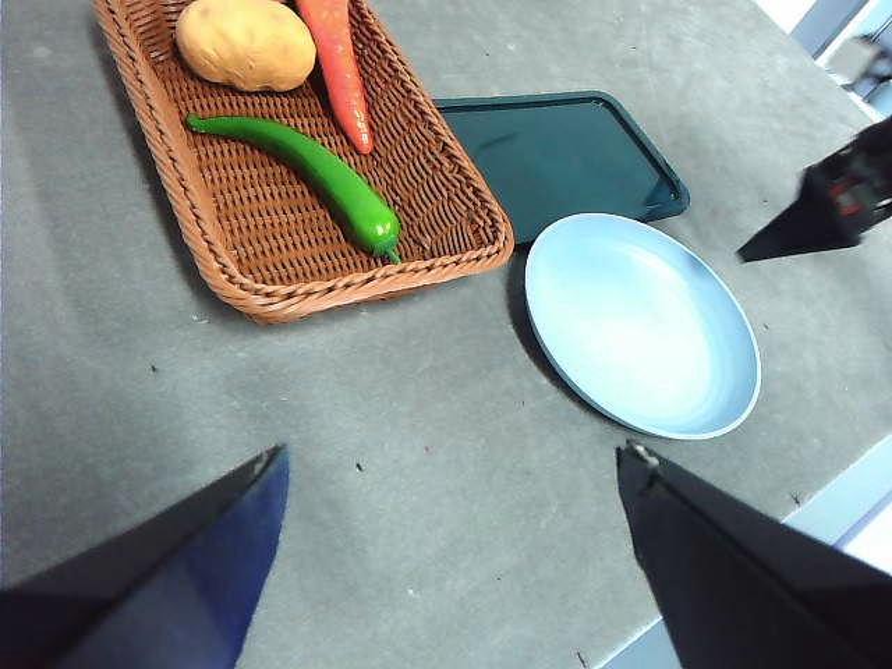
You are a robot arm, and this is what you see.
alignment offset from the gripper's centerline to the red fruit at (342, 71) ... 8.4 cm left; 9.0 cm up
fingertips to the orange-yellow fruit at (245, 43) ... 39.5 cm
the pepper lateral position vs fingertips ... 10.5 cm left
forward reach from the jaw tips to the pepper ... 32.3 cm
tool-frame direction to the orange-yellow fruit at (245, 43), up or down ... up
